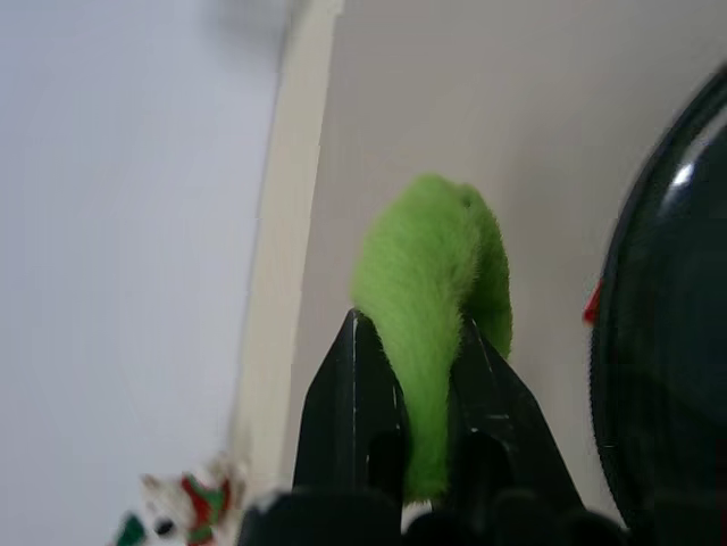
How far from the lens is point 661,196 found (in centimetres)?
12.9

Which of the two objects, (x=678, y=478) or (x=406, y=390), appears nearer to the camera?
(x=406, y=390)

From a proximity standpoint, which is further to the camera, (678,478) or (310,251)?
(310,251)

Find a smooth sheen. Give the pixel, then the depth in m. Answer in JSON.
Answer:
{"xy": [670, 330], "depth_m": 0.122}

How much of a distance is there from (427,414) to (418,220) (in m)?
0.033

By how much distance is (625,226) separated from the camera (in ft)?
0.451

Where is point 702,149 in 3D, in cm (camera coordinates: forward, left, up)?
(12.2, -9.4, 3.5)

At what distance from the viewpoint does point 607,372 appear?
13.3 cm

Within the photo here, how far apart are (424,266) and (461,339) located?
0.043ft

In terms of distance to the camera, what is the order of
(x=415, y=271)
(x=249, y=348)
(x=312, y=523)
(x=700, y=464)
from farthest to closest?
(x=249, y=348)
(x=700, y=464)
(x=415, y=271)
(x=312, y=523)

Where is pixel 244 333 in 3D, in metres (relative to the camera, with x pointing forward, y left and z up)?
(0.603, 0.160, -0.078)

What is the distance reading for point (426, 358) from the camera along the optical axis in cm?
6.6

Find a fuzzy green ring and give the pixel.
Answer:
(437, 251)

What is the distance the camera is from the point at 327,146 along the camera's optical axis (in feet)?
1.432

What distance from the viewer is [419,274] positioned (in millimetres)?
73

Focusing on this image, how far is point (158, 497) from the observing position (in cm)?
42.6

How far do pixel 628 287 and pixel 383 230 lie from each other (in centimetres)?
9.2

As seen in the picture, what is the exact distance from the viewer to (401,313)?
7.0 centimetres

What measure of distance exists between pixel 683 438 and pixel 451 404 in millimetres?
91
